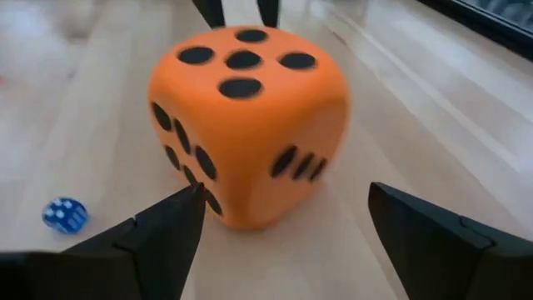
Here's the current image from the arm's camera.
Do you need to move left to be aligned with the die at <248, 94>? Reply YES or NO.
YES
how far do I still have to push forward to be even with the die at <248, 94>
approx. 0.5 cm
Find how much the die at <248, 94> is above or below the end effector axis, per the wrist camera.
up by 3.9 cm
